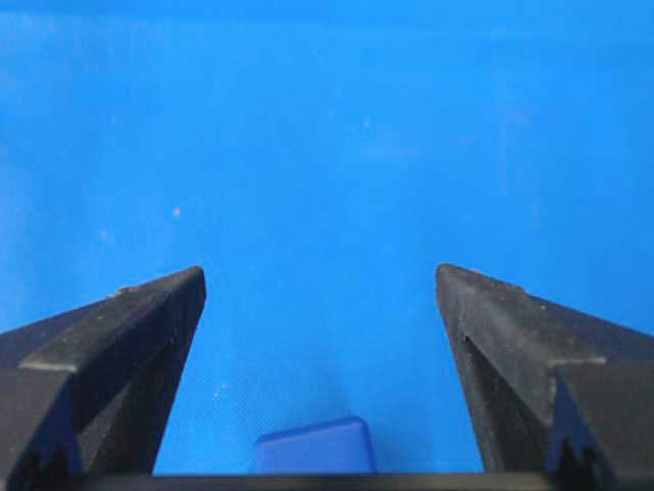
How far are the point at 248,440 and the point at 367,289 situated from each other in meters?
0.079

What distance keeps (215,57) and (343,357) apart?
153mm

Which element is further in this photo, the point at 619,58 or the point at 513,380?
the point at 619,58

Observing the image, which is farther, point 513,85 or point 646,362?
point 513,85

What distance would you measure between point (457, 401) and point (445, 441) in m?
0.017

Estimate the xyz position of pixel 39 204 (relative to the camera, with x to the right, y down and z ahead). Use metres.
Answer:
(-0.126, -0.022, 0.295)

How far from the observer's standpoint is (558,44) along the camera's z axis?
0.327m

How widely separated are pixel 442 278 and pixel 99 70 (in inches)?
9.16

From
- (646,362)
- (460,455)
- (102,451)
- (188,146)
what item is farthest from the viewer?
(188,146)

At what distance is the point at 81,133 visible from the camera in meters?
0.305

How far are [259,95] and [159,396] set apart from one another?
0.679 feet

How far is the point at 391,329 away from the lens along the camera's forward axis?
0.282 metres

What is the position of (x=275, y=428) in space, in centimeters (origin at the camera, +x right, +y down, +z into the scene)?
(-1.9, 7.1, 27.1)

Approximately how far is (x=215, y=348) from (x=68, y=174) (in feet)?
0.341

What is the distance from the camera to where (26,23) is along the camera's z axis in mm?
320

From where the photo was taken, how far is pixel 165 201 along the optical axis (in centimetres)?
29.7

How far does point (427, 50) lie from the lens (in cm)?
32.1

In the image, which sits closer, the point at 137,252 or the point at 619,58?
the point at 137,252

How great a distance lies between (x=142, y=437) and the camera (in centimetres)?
12.3

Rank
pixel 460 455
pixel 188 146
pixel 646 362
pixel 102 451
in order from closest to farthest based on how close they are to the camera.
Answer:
pixel 646 362, pixel 102 451, pixel 460 455, pixel 188 146

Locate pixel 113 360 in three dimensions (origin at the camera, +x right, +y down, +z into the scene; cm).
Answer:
(-3.3, 1.7, 10.7)

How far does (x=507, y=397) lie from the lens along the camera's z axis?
0.409ft

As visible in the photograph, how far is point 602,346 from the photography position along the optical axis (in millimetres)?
95
